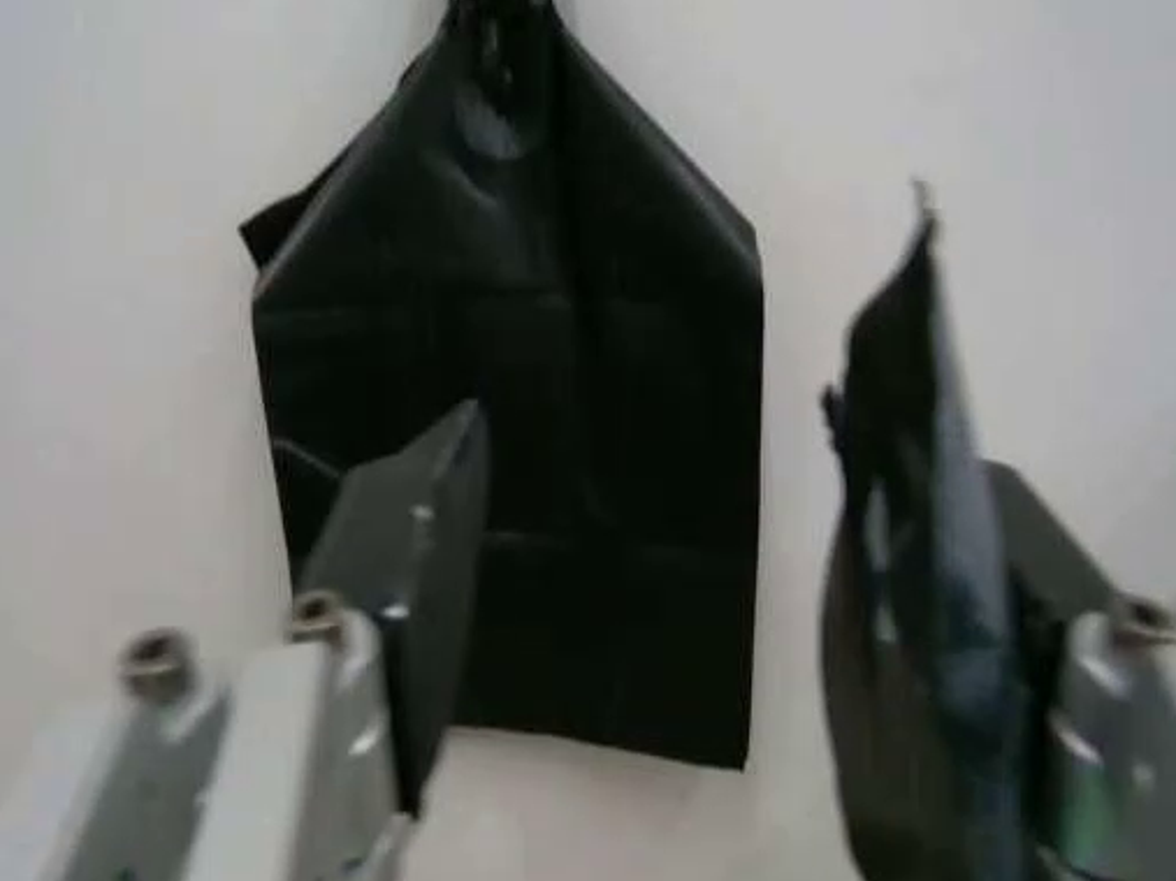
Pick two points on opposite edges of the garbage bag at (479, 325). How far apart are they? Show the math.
True size ≈ 30.3 cm
Edge pixels: (253, 325), (761, 325)
Size in the image = 761 - 253 = 508 px
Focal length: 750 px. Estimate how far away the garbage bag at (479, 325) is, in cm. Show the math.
Depth = focal length × true size / size in the image = 750 × 30.3 / 508 = 44.7 cm
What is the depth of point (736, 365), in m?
0.440
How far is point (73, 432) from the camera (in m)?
0.522
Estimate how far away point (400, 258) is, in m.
0.447
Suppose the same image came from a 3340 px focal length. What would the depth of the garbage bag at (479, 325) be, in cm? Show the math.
Depth = focal length × true size / size in the image = 3340 × 30.3 / 508 = 199.2 cm
